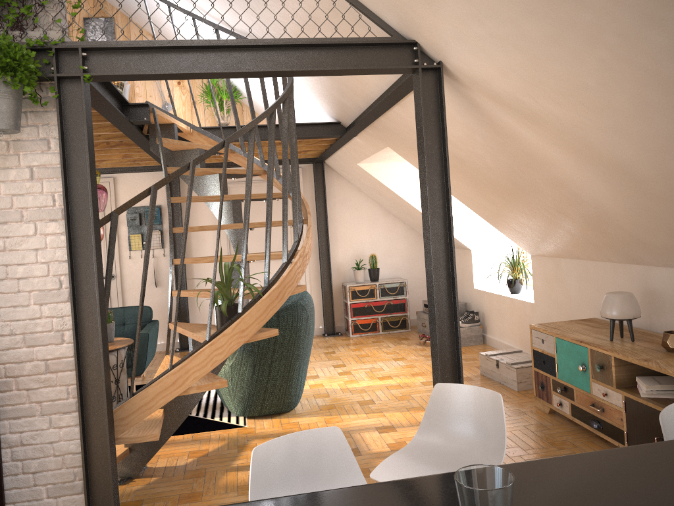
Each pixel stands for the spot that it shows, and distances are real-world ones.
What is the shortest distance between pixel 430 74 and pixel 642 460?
241 cm

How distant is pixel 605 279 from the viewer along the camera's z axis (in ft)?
14.7

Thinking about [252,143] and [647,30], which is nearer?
[647,30]

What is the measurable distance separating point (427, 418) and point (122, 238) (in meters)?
6.19

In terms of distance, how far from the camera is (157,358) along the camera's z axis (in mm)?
7231

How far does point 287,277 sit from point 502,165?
1.68m

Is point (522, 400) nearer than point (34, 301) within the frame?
No

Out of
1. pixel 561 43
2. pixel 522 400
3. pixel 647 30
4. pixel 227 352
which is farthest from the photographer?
pixel 522 400

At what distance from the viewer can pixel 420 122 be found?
3.29 meters

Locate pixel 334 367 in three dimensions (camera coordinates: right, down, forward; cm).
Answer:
(-2, 147, 614)

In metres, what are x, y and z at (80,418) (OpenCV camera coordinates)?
(-1.29, 0.96, 2.94)

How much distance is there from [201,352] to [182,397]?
0.61 metres

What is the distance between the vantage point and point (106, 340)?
3048mm

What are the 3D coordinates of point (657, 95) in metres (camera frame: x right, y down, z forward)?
(1.30, -0.54, 2.37)

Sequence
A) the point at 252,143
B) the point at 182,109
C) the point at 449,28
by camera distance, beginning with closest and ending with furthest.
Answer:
the point at 449,28 < the point at 252,143 < the point at 182,109

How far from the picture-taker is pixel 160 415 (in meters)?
3.54

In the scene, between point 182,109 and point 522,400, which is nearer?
point 522,400

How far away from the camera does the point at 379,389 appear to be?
526 centimetres

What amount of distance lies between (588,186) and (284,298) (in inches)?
78.0

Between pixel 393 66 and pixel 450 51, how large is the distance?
32 centimetres

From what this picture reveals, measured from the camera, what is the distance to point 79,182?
2996 mm

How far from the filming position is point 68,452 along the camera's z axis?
9.92ft

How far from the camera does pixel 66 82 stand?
299cm
